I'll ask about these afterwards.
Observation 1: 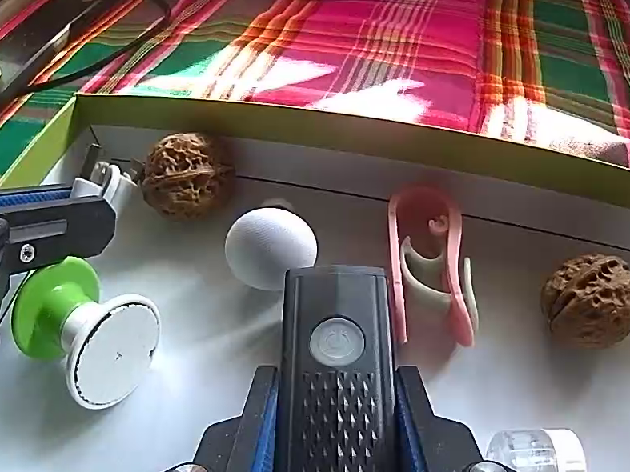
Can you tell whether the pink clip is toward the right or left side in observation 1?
right
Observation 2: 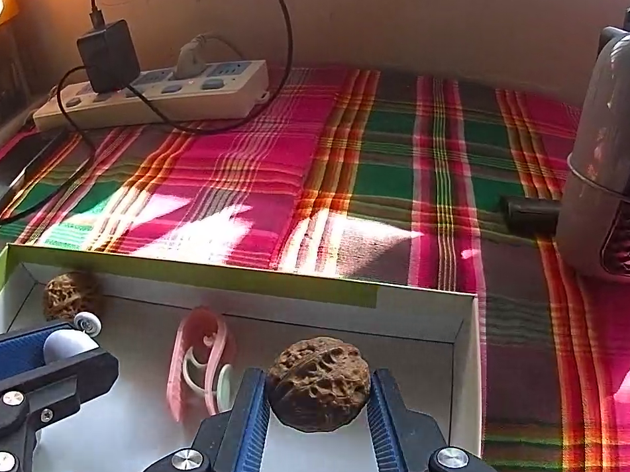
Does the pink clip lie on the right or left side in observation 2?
left
